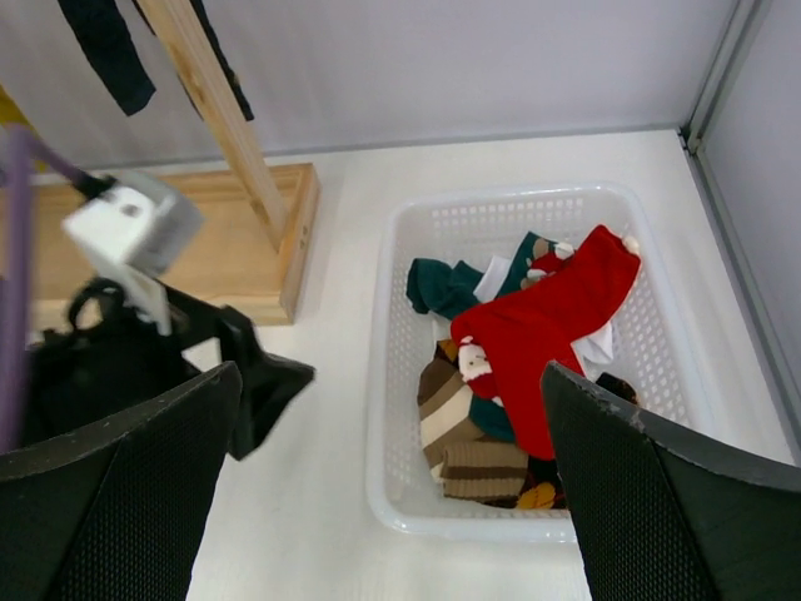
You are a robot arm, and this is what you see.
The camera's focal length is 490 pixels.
**Which of the sock @ 507,337 and the basket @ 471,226 sits nearer to my fingertips?**
The sock

